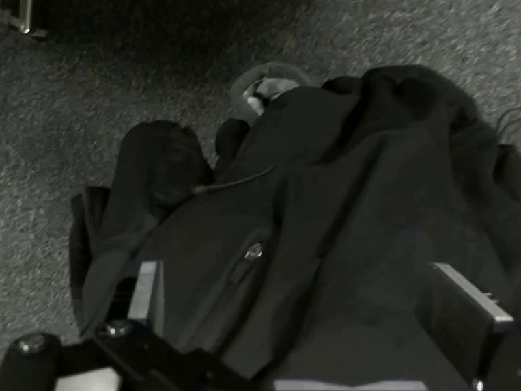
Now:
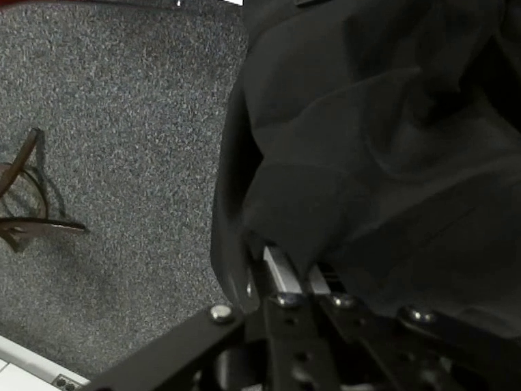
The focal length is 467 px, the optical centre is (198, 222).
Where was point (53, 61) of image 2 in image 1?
out of view
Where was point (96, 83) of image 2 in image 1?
out of view
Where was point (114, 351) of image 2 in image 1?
out of view
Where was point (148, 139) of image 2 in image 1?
out of view
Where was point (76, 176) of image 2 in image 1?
out of view
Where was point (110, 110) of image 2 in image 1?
out of view
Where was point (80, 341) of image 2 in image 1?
out of view
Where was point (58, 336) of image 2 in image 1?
out of view
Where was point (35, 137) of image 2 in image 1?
out of view
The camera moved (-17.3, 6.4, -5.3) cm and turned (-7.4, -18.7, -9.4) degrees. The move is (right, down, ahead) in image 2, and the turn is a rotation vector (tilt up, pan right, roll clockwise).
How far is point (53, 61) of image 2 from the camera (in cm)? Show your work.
In image 1: out of view, so can't triangulate
Depth by eye ≈ 141.7 cm
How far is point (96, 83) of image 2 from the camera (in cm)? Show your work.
In image 1: out of view, so can't triangulate
Depth by eye ≈ 139.5 cm
